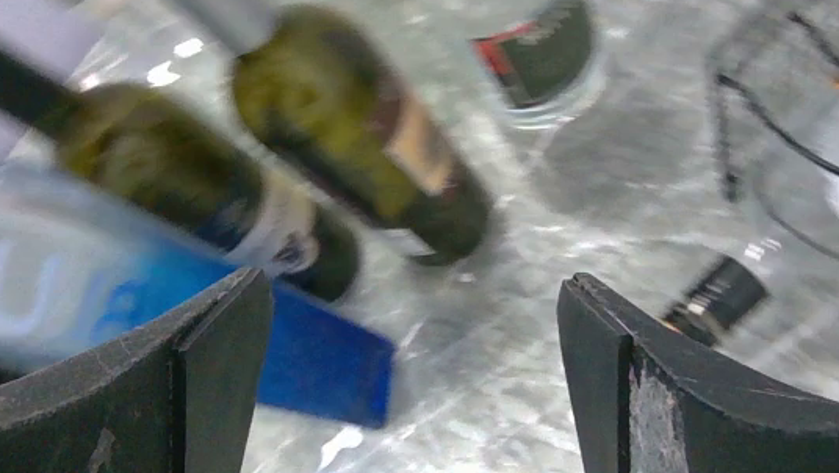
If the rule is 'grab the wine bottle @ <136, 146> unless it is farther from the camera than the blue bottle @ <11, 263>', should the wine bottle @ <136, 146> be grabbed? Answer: No
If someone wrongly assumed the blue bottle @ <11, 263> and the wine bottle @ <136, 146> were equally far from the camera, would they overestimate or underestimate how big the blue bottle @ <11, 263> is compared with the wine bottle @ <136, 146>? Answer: Overestimate
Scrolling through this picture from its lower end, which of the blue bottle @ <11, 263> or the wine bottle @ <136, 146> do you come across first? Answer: The blue bottle
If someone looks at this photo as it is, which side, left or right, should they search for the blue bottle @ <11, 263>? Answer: Left
